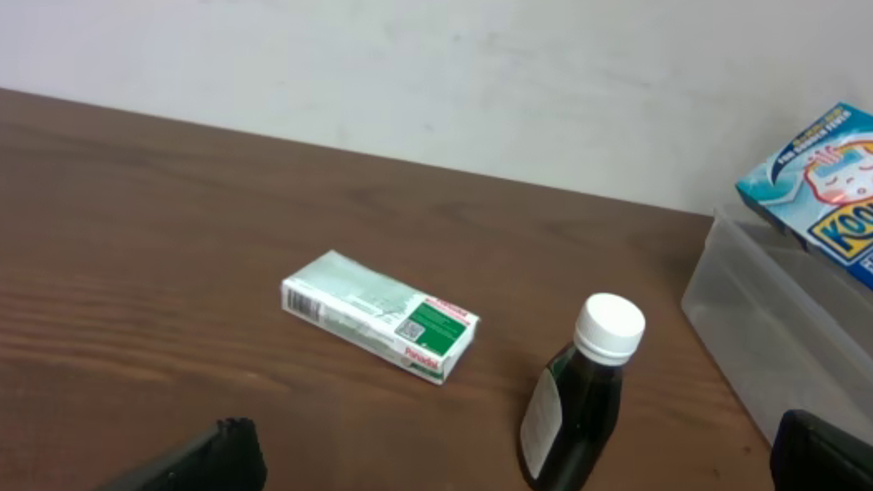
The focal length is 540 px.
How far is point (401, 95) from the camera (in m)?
0.565
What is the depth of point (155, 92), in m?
0.542
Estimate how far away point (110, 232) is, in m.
0.387
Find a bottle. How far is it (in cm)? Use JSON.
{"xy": [572, 410], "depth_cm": 26.1}
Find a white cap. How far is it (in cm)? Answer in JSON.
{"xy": [609, 327], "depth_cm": 24.3}
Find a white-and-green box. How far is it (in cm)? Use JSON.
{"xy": [409, 327], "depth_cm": 33.5}
